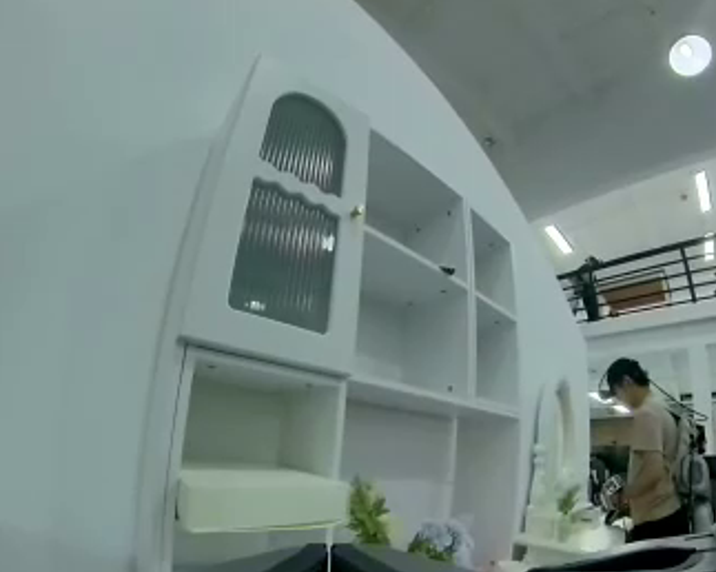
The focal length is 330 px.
Query: Give an estimate of the distance between the point at (x=149, y=136) and the point at (x=515, y=136). (Unit: cm)
Result: Straight line: 593.0 centimeters.
Query: Give an estimate of the distance between the point at (x=280, y=176) and the point at (x=80, y=154). (Unit: cm)
Result: Straight line: 48.1 centimeters.
Query: Give an estimate of the distance between the point at (x=608, y=313) and the point at (x=541, y=109). (Unit: cm)
Result: Straight line: 305.5 centimeters.
Query: Let me know the depth of the point at (x=541, y=109). (Unit: cm)
Result: Somewhere near 472.3 centimeters.
Query: The point at (x=608, y=313) or the point at (x=80, y=154): which one is nearer the camera?
Result: That's the point at (x=80, y=154).
